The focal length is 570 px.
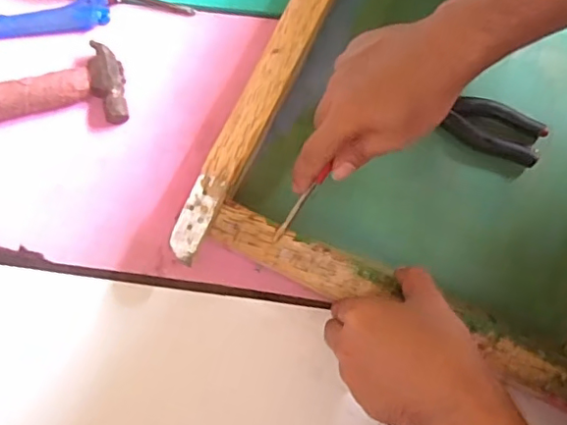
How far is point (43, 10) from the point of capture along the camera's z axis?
54.8cm

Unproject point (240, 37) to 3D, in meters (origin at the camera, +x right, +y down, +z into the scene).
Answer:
(-0.043, -0.172, 0.555)

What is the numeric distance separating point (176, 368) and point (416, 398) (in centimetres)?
21.4

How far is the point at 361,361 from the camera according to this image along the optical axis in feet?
1.319

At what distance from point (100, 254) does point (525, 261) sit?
380 mm

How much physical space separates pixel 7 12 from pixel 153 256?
291 mm

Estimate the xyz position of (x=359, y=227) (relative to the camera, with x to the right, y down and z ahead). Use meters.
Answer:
(0.069, 0.013, 0.524)

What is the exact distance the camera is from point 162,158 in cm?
53.4

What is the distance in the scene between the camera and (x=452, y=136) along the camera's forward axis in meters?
0.527

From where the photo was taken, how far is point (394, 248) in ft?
1.715

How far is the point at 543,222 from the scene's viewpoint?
0.524 meters

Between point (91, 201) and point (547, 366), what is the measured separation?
409 mm

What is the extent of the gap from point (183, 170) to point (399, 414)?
28.1 cm

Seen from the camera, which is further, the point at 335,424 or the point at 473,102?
the point at 473,102

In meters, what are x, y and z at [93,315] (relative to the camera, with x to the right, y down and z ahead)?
(-0.167, 0.091, 0.497)

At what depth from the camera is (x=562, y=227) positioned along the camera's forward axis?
52.3 cm

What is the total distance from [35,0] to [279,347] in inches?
16.28

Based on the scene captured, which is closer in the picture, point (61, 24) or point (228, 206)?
point (228, 206)

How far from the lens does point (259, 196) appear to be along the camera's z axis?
0.530m

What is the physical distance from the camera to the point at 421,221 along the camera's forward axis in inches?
20.78
